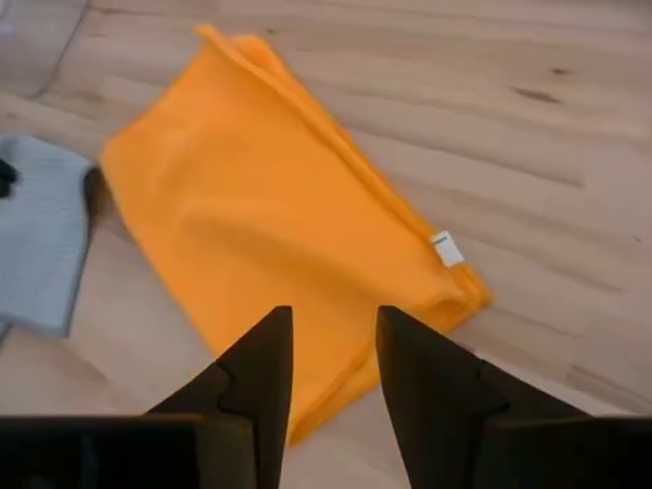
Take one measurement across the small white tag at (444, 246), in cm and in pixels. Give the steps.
Real size ~ 2.4 cm
Edge pixels: (437, 233), (455, 264)
Size in pixels = sqrt((455 - 437)**2 + (264 - 233)**2) = 36 px
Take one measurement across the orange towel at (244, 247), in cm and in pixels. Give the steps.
Real size ~ 18.0 cm
Edge pixels: (180, 302), (358, 151)
Size in pixels = sqrt((358 - 180)**2 + (302 - 151)**2) = 233 px
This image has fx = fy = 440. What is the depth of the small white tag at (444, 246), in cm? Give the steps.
Depth = focal length * real size / size in pixels = 440 * 2.4 / 36 = 29.3 cm
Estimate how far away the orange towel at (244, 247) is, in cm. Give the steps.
Depth = focal length * real size / size in pixels = 440 * 18.0 / 233 = 34.0 cm
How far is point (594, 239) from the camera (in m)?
0.253
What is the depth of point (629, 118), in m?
0.258
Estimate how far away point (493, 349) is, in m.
0.262
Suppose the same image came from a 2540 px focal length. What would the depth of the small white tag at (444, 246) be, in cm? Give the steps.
Depth = focal length * real size / size in pixels = 2540 * 2.4 / 36 = 169.3 cm
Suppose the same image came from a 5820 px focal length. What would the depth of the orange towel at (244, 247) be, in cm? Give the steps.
Depth = focal length * real size / size in pixels = 5820 * 18.0 / 233 = 449.6 cm
